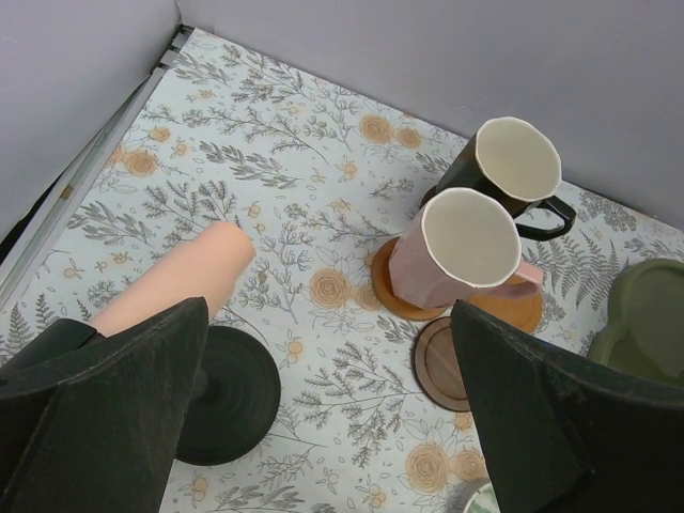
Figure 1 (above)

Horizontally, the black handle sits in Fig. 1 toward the right.
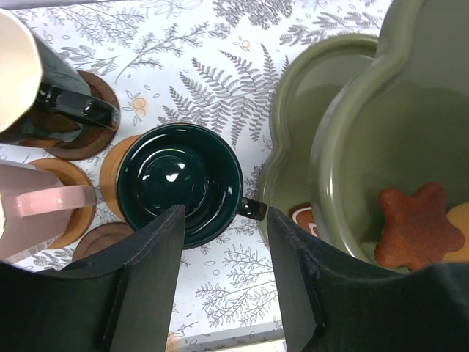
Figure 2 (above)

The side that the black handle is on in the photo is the left.
